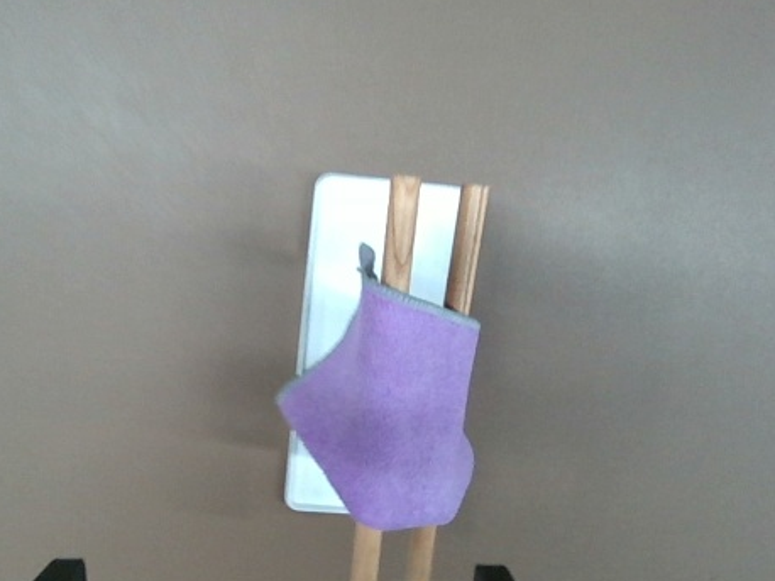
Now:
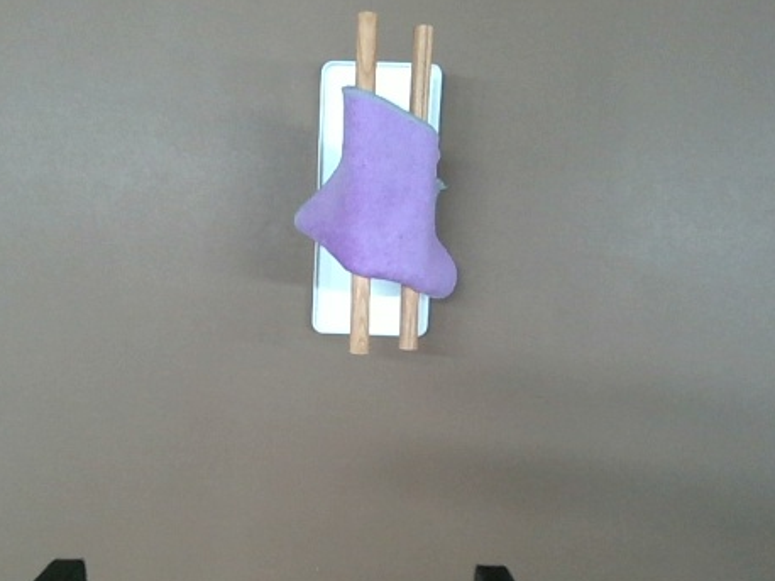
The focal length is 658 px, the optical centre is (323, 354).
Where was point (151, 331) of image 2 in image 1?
[77, 498]
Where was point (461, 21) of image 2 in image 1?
[501, 134]
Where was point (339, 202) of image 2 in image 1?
[350, 430]
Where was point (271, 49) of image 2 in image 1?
[250, 151]
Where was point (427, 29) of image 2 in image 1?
[481, 193]
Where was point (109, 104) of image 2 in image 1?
[20, 207]
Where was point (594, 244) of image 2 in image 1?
[630, 415]
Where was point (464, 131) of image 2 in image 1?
[492, 273]
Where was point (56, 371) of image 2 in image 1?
out of view
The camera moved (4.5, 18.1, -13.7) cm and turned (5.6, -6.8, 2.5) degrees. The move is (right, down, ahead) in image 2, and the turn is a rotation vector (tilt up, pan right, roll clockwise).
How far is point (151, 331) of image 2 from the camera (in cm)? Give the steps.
Same point in image 1: (77, 498)
Lens distortion: small
With the camera's turn undone = (77, 498) rotated by (-5.6, 6.8, -2.5) degrees = (165, 570)
Shift in y = 570 − 331 = 239 px
Pixels from centre = 570 − 354 = 216 px
Depth = (focal length × move down − pixels from centre × move ahead) ÷ shift = (658 × 18.1 − 216 × (-13.7)) ÷ 239 = (11909.8 − (-2959.2)) ÷ 239 = 14869 ÷ 239 = 62.2 cm
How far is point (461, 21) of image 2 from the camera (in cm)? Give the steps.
Same point in image 1: (501, 134)
Lens distortion: small
With the camera's turn undone = (501, 134) rotated by (-5.6, 6.8, -2.5) degrees = (573, 187)
Shift in y = 187 − 21 = 166 px
Pixels from centre = 187 − 354 = -167 px
Depth = (focal length × move down − pixels from centre × move ahead) ÷ shift = (658 × 18.1 − (-167) × (-13.7)) ÷ 166 = (11909.8 − 2287.9) ÷ 166 = 9621.9 ÷ 166 = 58.0 cm
